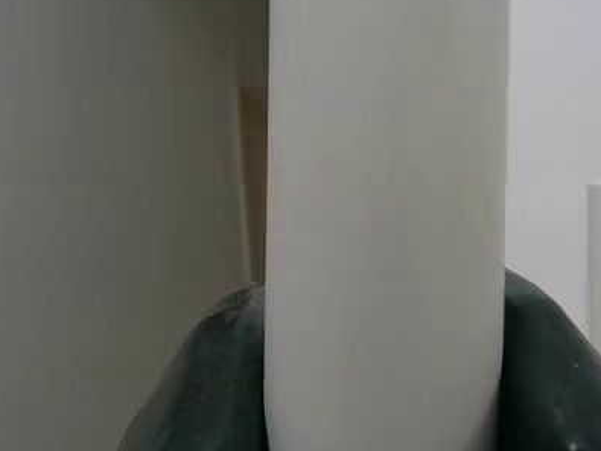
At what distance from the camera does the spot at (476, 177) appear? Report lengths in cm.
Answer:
Roughly 6.1 centimetres.
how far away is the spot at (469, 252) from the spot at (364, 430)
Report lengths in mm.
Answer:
Approximately 20 millimetres.
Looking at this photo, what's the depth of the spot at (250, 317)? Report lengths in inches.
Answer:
It's 2.8 inches away.
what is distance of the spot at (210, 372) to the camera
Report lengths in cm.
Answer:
The depth is 6.3 centimetres.
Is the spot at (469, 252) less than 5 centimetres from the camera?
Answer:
no
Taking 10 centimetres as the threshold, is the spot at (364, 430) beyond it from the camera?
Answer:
no
